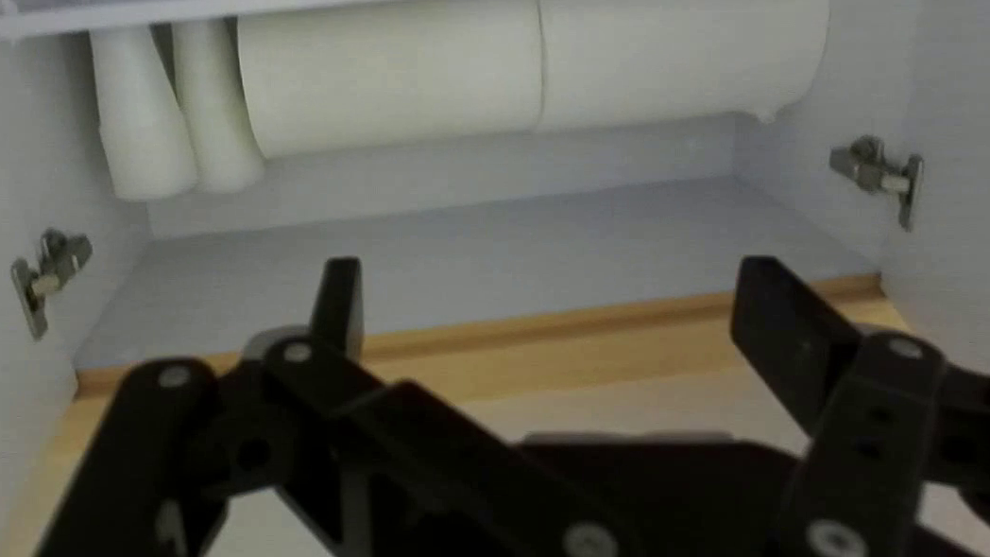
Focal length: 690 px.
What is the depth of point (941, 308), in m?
0.56
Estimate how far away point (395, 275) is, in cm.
74.3
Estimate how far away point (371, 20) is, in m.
0.63
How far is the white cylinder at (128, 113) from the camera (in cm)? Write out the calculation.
Actual size ≈ 7.2 cm
Edge pixels: (100, 121), (176, 102)
Size in the image = √((176 − 100)² + (121 − 102)²) = 78 px
Distance from the camera = focal length × actual size / size in the image = 690 × 7.2 / 78 = 63.7 cm
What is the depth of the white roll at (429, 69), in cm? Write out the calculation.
Actual size ≈ 27.8 cm
Edge pixels: (245, 88), (541, 59)
Size in the image = √((541 − 245)² + (88 − 59)²) = 297 px
Distance from the camera = focal length × actual size / size in the image = 690 × 27.8 / 297 = 64.6 cm
